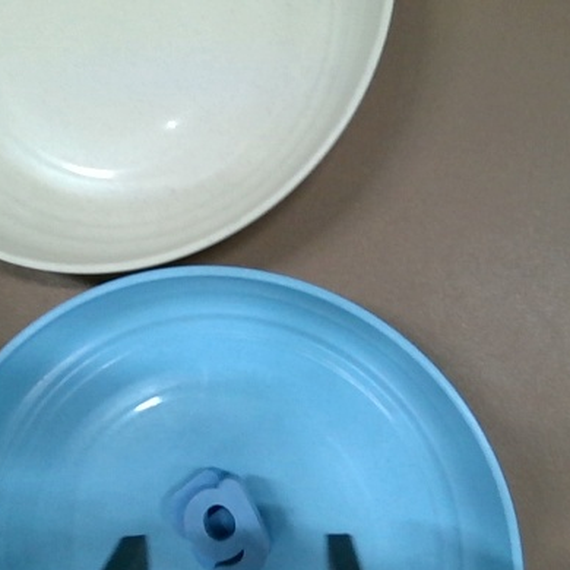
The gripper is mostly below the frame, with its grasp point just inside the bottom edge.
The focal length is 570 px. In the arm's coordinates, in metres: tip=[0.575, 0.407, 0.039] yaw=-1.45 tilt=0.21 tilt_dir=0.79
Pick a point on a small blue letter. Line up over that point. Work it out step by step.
Small blue letter: pixel (221, 526)
Going straight down, the gripper lands at: (249, 536)
Offset right in the image ≈ -0.011 m
Offset up in the image ≈ 0.002 m
Image right, in the arm's axes = (cos(yaw), sin(yaw)) = (cos(-1.45), sin(-1.45)) = (0.121, -0.993)
Image up, in the arm's axes = (-sin(yaw), cos(yaw)) = (0.993, 0.121)
Move = offset right × image right + offset up × image up = -0.011 × (0.121, -0.993) + 0.002 × (0.993, 0.121) = (0.001, 0.011) m
Goal = tip + move = (0.575, 0.407) + (0.001, 0.011) = (0.576, 0.418) m
Distance to move = √(0.001² + 0.011²) = 0.011 m
Lined up before moving (within 0.02 m)? 0.011 < 0.02, so yes
